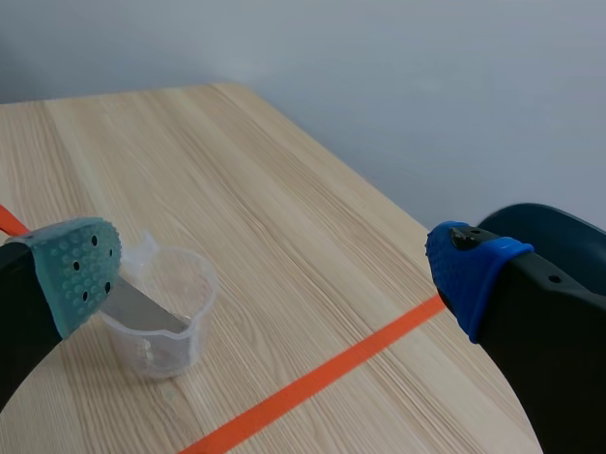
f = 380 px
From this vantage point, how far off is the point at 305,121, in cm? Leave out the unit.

91.4

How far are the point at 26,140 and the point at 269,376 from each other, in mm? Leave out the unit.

517

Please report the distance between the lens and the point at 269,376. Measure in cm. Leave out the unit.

35.7

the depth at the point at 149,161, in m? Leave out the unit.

0.581

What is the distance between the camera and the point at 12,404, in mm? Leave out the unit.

305

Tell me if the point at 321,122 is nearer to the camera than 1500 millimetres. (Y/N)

Y

